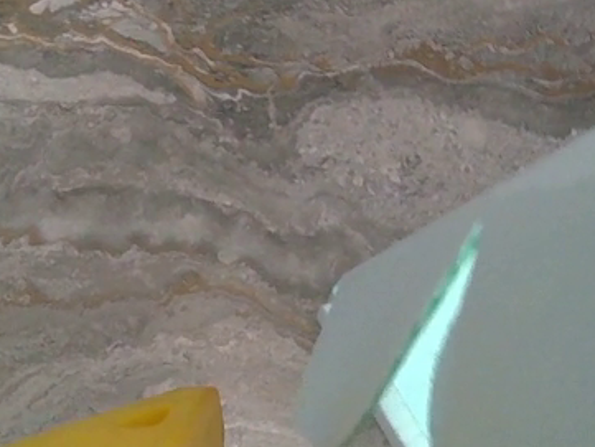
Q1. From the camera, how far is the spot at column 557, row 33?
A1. 247 millimetres

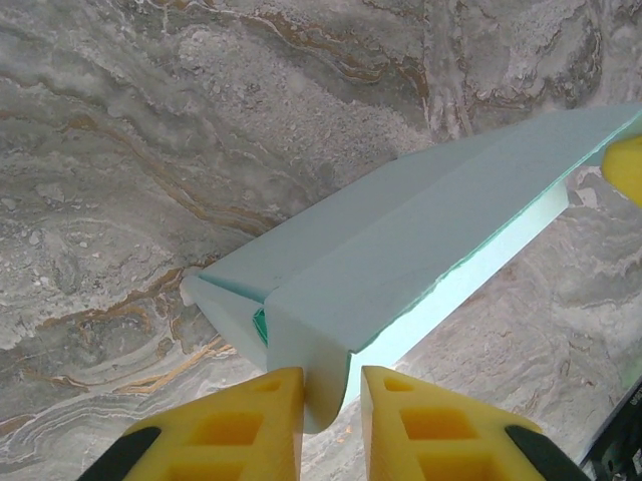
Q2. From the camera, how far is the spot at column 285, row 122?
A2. 225 millimetres

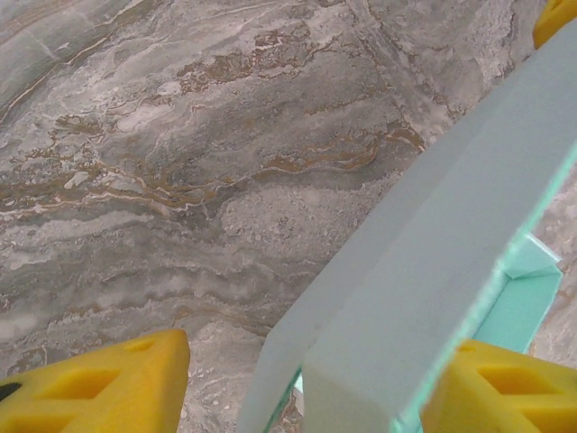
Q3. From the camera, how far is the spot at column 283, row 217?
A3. 243 millimetres

